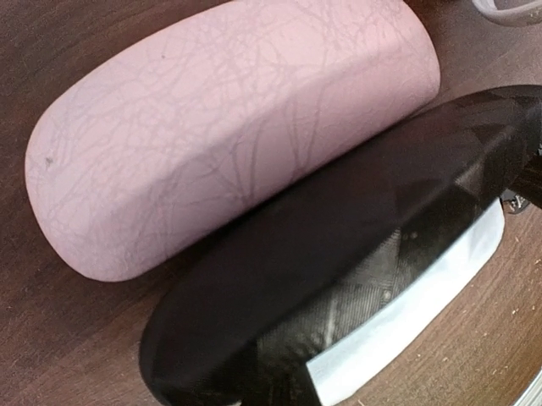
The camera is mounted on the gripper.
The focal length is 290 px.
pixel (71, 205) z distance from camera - 0.062 m
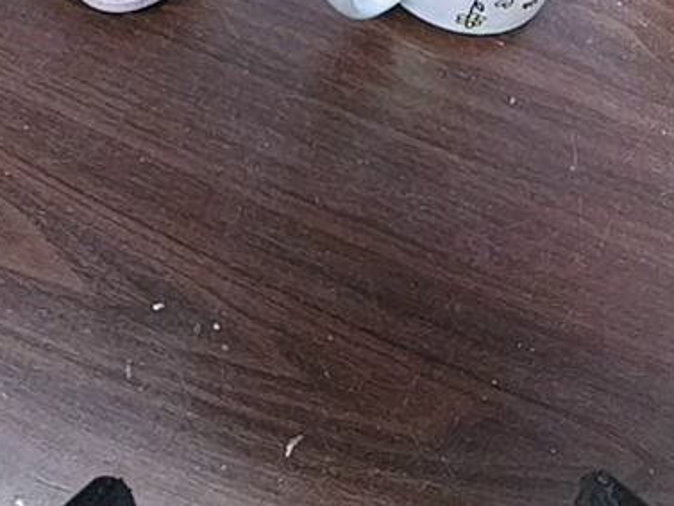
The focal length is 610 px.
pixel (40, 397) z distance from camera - 0.195 m
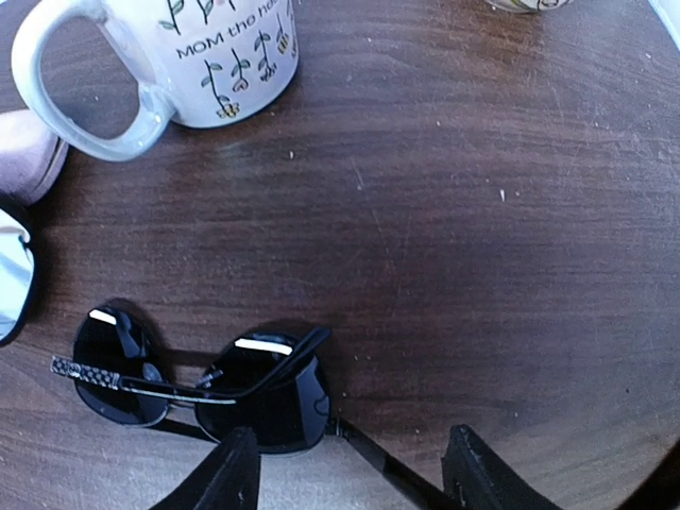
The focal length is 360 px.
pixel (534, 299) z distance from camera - 0.155 m
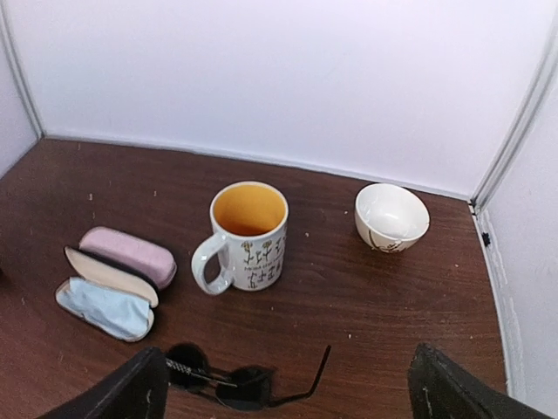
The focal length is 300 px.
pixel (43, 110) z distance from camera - 0.615 m
